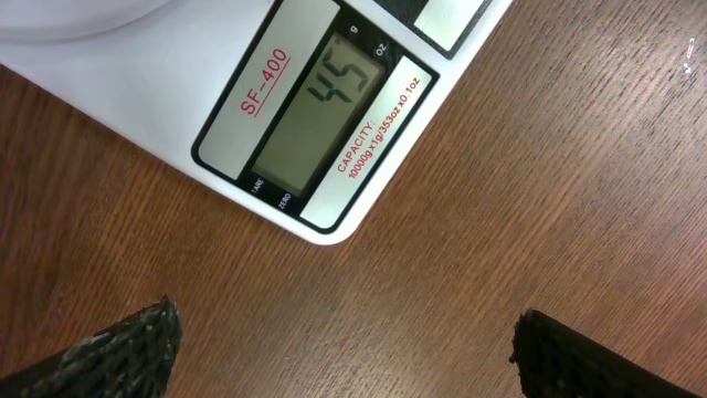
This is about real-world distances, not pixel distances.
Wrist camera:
Operator: Between the spot at pixel (x=568, y=318) and the spot at pixel (x=633, y=145), how far is it?
Robot: 3.1 in or so.
Operator: What is the distance between the camera and the spot at pixel (x=633, y=145)?
Robot: 5.7 in or so.
Operator: Find the distance between the spot at pixel (x=99, y=324) and the camera.
Robot: Looks like 6.0 in.
Operator: how far the spot at pixel (x=674, y=257) from the spot at pixel (x=506, y=106)
Robot: About 4.1 in, straight-line.
Operator: Need depth of the spot at pixel (x=568, y=318) from the camera.
Robot: Somewhere near 6.3 in.
Operator: How far away from the viewer does the spot at pixel (x=506, y=106) sit?
Robot: 5.4 in, roughly.
Operator: What is the depth value of the spot at pixel (x=486, y=102)?
Robot: Close to 5.4 in.
Operator: For this image, determine the depth of the spot at pixel (x=224, y=285).
Robot: Roughly 5.9 in.
